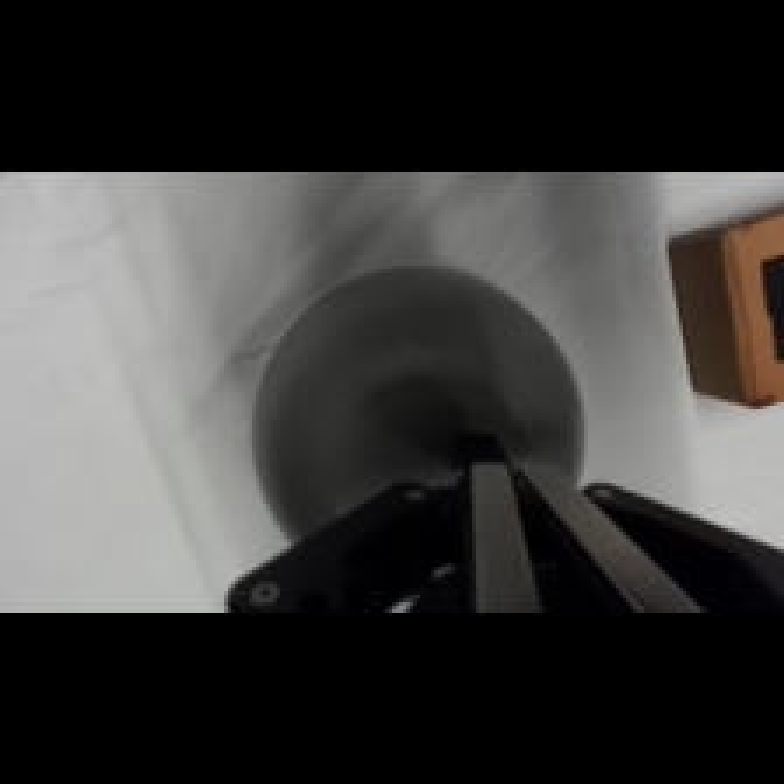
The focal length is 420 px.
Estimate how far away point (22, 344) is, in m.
0.216
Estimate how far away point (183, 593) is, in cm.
24.8
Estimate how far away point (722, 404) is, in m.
0.245
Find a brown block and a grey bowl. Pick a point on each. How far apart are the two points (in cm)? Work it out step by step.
Brown block: pixel (736, 306), depth ≈ 19.9 cm
Grey bowl: pixel (376, 404), depth ≈ 16.7 cm
Difference across the image ≈ 17.4 cm
Depth difference = 19.9 - 16.7 = 3.2 cm
Distance = √(difference across the image² + depth difference²) = √(17.4² + 3.2²) = 17.7 cm
